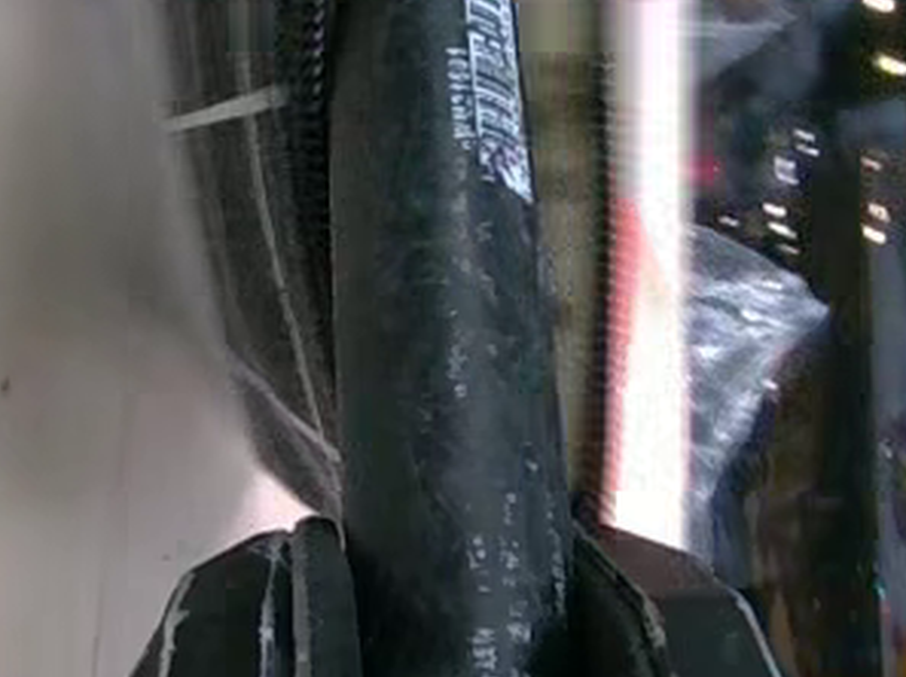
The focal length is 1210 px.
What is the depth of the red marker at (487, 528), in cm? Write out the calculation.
Actual size ≈ 1.6 cm
Opposite edges: (347, 539), (572, 522)
Size in pixels = √((572 − 347)² + (539 − 522)²) = 226 px
Depth = focal length × actual size ÷ size in pixels = 1210 × 1.6 ÷ 226 = 8.6 cm
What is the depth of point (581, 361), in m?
0.12
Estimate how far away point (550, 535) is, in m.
0.08
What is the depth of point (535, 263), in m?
0.10
